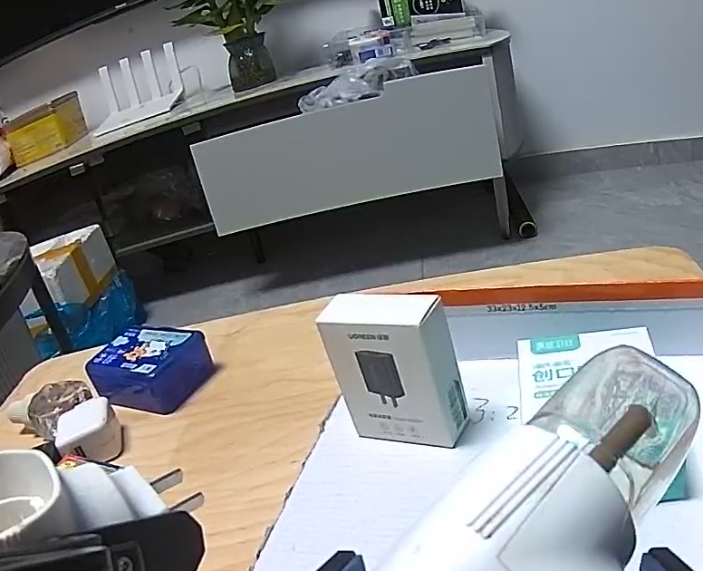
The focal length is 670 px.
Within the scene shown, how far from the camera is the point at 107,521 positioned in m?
0.162

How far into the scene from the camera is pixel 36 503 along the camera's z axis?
17.0cm

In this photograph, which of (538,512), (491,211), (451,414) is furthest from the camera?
(491,211)

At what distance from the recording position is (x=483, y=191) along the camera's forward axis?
1.798m

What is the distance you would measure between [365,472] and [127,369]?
0.211 metres

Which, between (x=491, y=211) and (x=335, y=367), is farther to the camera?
(x=491, y=211)

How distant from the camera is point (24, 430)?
1.628ft

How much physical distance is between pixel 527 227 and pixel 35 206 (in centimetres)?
119.9

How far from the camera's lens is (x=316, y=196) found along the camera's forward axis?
1390 mm

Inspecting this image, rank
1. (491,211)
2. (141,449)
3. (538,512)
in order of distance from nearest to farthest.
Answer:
(538,512)
(141,449)
(491,211)

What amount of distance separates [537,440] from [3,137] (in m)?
1.859

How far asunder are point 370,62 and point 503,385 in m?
1.108

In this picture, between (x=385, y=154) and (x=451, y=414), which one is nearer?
(x=451, y=414)

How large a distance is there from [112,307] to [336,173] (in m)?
0.592

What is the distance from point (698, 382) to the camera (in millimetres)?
326

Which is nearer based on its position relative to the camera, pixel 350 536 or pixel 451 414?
pixel 350 536

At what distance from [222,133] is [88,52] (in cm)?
64.1

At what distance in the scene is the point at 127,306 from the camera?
60.80 inches

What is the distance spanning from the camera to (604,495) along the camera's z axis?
105 mm

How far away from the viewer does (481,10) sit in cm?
162.4

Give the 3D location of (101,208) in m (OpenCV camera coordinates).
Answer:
(-0.614, -0.203, 1.558)

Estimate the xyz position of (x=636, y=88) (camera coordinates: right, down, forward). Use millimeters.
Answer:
(735, -559, 1656)

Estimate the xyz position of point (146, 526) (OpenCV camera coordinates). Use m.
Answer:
(-0.055, 0.058, 0.160)
